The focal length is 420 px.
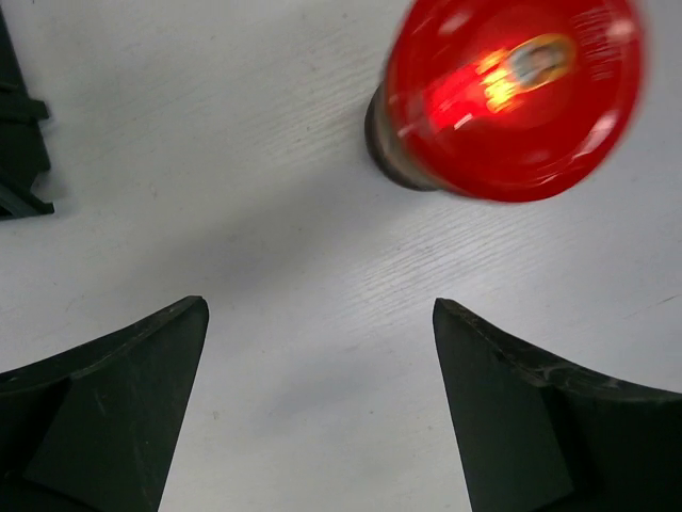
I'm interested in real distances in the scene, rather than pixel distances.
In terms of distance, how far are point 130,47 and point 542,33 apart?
21.7 cm

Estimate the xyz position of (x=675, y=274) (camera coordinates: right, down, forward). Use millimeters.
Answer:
(212, 9, 256)

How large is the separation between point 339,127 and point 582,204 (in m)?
0.151

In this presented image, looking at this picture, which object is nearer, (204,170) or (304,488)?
(204,170)

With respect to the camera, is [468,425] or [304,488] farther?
[304,488]

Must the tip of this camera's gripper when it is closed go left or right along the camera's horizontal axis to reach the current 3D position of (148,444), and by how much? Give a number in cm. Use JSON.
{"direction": "left", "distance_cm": 4.2}

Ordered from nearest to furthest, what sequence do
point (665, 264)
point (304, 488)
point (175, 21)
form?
point (175, 21)
point (665, 264)
point (304, 488)

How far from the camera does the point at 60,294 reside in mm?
261

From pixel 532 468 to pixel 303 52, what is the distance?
0.223 metres

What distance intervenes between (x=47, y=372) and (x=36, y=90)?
22.4 centimetres

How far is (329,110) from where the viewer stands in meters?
0.236

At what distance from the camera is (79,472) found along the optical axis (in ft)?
0.260

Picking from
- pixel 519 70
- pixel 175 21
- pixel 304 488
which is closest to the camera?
pixel 519 70

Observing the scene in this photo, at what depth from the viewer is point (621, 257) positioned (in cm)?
25.4

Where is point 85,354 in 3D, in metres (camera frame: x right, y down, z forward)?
(-0.055, 0.021, 0.092)

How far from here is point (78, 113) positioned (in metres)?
0.237

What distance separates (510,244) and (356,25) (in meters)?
0.154

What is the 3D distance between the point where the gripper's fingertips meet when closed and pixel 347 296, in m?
0.112

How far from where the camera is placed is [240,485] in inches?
11.49

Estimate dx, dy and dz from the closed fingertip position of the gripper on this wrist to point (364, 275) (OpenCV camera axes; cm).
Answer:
(2.5, -0.7, 10.8)

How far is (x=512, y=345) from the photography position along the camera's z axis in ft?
0.324

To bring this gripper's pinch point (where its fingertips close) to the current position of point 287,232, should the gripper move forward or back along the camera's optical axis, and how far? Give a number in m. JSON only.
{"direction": "forward", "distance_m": 0.102}

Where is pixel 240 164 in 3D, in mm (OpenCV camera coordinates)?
(-54, -55, 243)

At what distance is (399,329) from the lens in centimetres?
26.5

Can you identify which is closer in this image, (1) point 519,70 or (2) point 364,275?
(1) point 519,70

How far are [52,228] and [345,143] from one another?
0.604ft

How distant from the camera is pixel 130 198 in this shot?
0.812 feet
